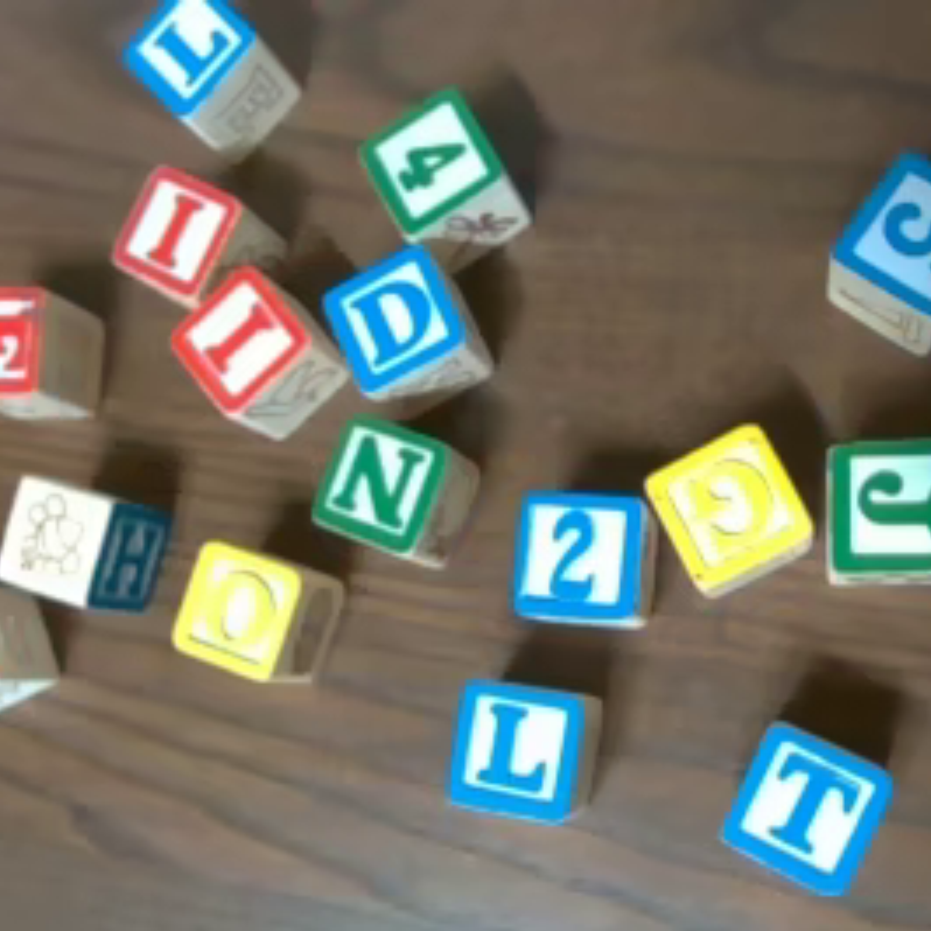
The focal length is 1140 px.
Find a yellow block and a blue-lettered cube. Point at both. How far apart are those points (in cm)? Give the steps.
Yellow block: at (726, 502), depth ≈ 26.5 cm
Blue-lettered cube: at (820, 792), depth ≈ 25.6 cm
Difference across the image ≈ 6.9 cm
Depth difference = 26.5 - 25.6 = 0.9 cm
Total distance = sqrt(difference across the image^2 + depth difference^2) = sqrt(6.9^2 + 0.9^2) = 7.0 cm
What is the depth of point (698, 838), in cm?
29.1
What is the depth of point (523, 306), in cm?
31.1
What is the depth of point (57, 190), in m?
0.35
